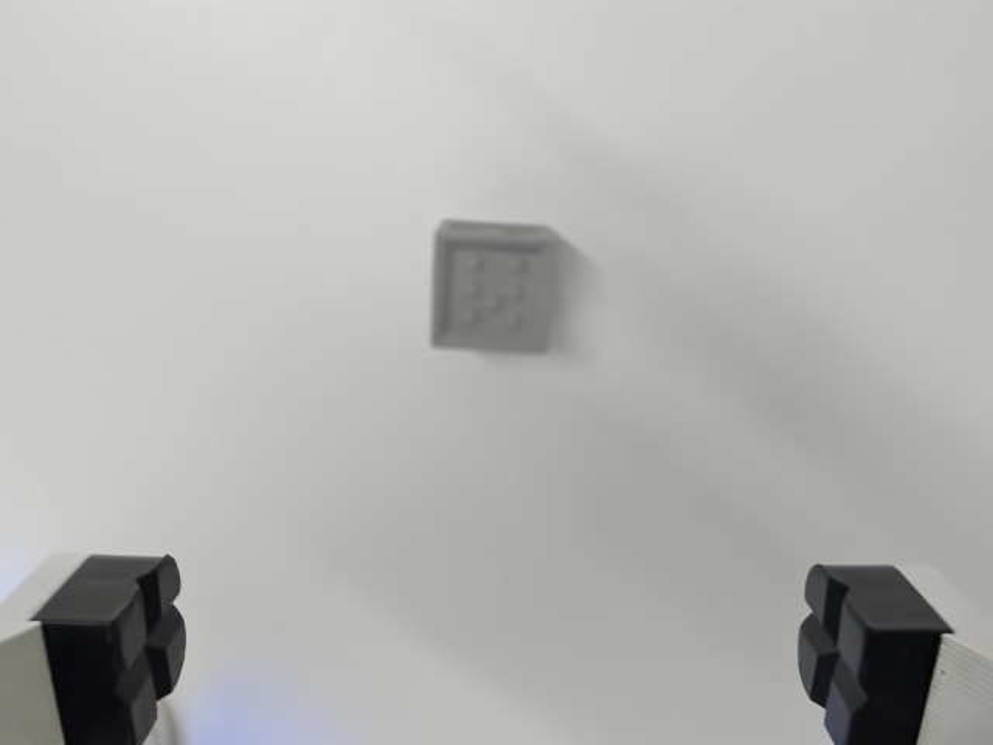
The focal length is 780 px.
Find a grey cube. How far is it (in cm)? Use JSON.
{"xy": [494, 270], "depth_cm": 35.6}
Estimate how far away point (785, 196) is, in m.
0.394
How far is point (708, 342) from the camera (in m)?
0.415
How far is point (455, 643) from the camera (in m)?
0.465
